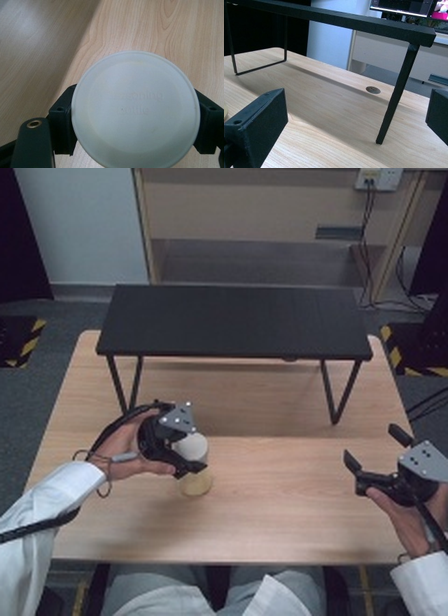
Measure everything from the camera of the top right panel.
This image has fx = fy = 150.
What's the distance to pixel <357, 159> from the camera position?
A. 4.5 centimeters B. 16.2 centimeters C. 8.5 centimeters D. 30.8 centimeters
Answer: D.
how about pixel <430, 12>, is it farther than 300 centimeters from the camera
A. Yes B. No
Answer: B.
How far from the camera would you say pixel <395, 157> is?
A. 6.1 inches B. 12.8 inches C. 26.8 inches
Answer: B.
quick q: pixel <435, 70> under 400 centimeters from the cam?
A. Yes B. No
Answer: A.
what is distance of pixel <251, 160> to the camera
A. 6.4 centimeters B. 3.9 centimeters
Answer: A.
